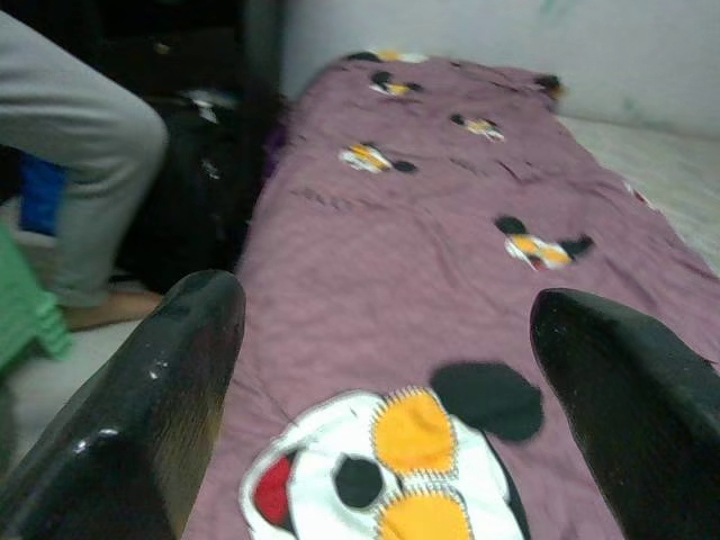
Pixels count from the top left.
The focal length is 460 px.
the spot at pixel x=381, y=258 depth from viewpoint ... 577 millimeters
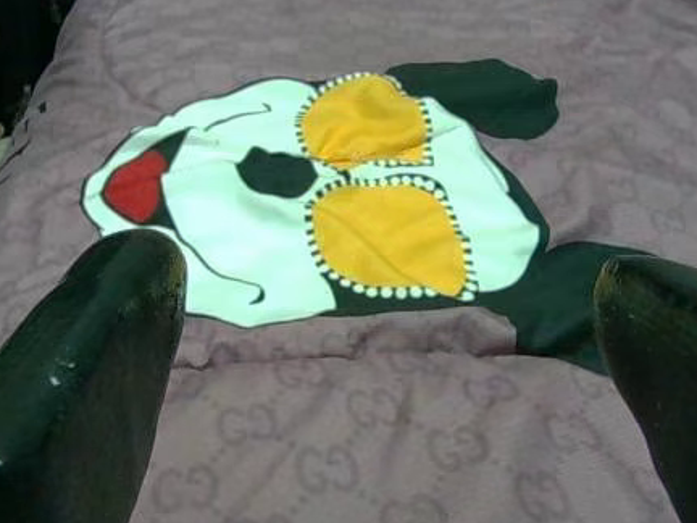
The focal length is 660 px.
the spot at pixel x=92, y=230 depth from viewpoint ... 267 millimeters
